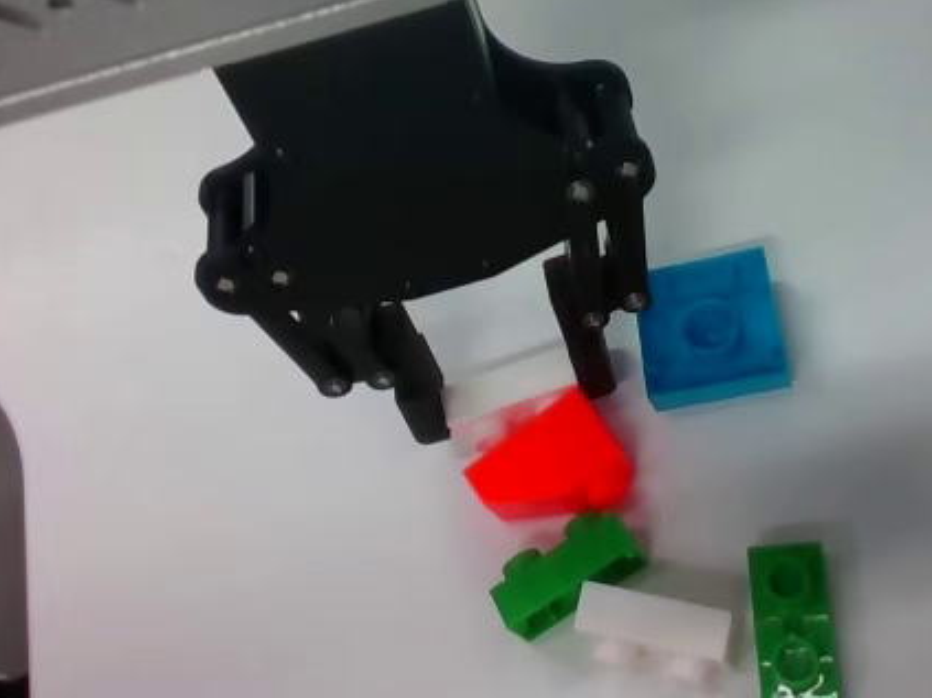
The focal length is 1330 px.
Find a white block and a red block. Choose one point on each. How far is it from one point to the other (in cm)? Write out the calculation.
White block: pixel (668, 637), depth ~ 26.5 cm
Red block: pixel (560, 465), depth ~ 28.8 cm
Offset in the image plane ~ 3.6 cm
Depth offset = 28.8 - 26.5 = 2.3 cm
Distance = sqrt(offset in the image plane**2 + depth offset**2) = sqrt(3.6**2 + 2.3**2) = 4.3 cm
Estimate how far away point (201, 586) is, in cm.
30.8
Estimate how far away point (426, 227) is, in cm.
22.6
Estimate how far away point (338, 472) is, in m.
0.314
